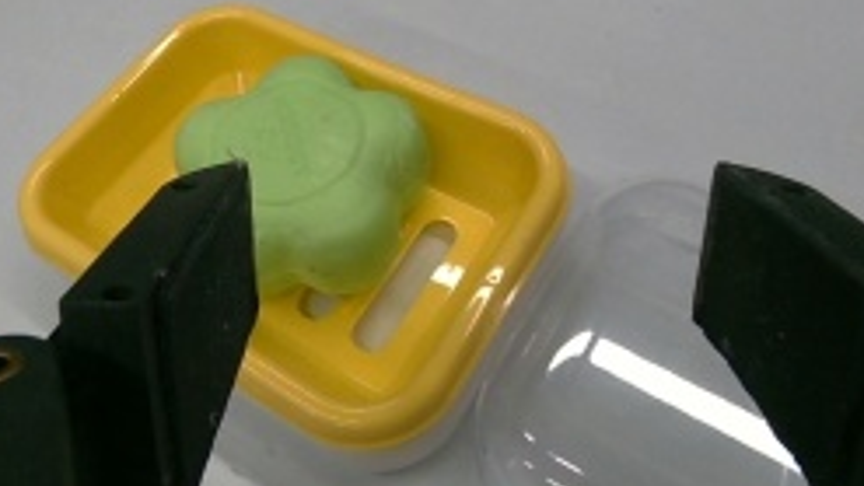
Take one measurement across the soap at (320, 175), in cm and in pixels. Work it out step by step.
Real size ~ 5.8 cm
Opposite edges: (258, 82), (383, 268)
Apparent size = sqrt((383 - 258)**2 + (268 - 82)**2) = 224 px
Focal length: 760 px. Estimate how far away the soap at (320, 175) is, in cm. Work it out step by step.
Depth = focal length * real size / apparent size = 760 * 5.8 / 224 = 19.7 cm
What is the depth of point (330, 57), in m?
0.217
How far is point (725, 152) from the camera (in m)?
0.225
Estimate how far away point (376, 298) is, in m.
0.204
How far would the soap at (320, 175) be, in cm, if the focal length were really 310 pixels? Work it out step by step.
Depth = focal length * real size / apparent size = 310 * 5.8 / 224 = 8.0 cm
